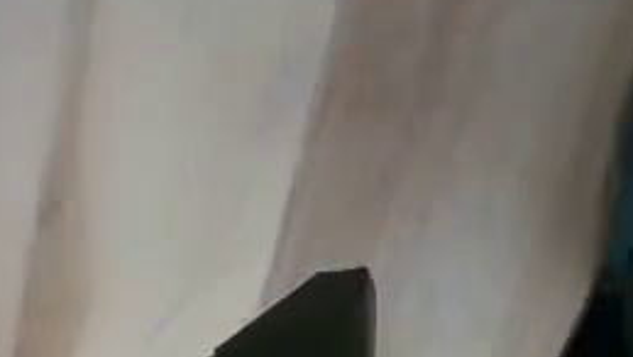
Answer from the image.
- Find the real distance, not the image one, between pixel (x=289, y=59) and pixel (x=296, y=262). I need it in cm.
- Best guess: 4.6 cm.
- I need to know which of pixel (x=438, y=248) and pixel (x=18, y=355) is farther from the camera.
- Pixel (x=18, y=355), by depth.
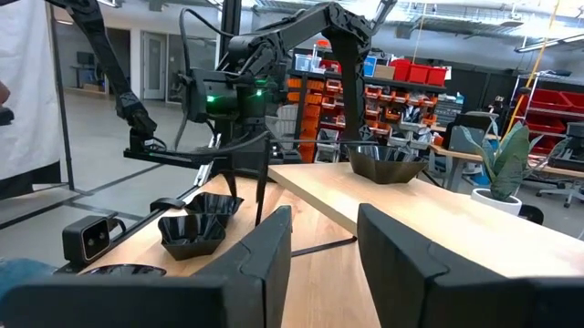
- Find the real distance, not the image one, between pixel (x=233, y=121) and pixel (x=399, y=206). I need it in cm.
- Best guess: 29.5 cm.
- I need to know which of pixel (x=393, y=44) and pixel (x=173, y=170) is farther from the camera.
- Pixel (x=393, y=44), by depth.
